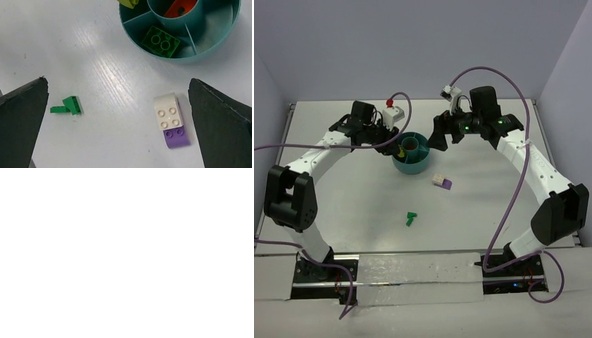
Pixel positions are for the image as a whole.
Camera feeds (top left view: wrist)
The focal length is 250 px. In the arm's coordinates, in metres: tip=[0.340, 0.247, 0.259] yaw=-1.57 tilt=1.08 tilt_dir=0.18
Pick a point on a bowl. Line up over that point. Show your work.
Bowl: at (215, 26)
Spot straight below the gripper: (173, 92)
Offset right in the picture ≈ 0.063 m
Offset up in the picture ≈ 0.094 m
Picture right, in the arm's axes = (cos(yaw), sin(yaw)) = (cos(-1.57), sin(-1.57)) = (0.001, -1.000)
Picture up, in the arm's axes = (-sin(yaw), cos(yaw)) = (1.000, 0.001)
Move = offset right · picture right + offset up · picture up = 0.063 · (0.001, -1.000) + 0.094 · (1.000, 0.001) = (0.094, -0.063) m
New position = tip + move = (0.340, 0.247) + (0.094, -0.063) = (0.434, 0.184) m
Length of the move = √(0.094² + (-0.063)²) = 0.113 m
Lined up already (within 0.02 m)? 0.113 ≥ 0.02, so no
